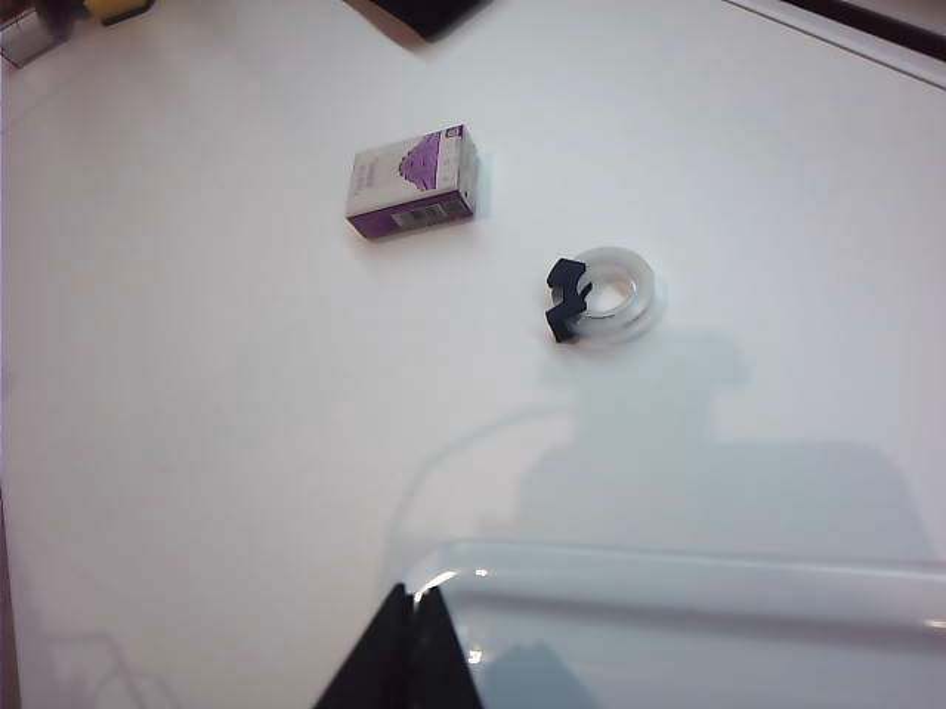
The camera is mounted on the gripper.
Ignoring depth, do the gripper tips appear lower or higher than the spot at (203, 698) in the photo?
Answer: higher
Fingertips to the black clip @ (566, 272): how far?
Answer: 25.2 cm
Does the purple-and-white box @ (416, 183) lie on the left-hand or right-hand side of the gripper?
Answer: left
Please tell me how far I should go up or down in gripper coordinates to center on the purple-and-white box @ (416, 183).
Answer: down by 3.9 cm
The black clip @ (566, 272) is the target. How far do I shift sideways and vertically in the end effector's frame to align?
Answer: right by 4.6 cm; down by 5.7 cm
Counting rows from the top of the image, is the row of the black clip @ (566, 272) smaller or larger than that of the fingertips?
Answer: smaller
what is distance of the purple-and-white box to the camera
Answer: 39.1 cm
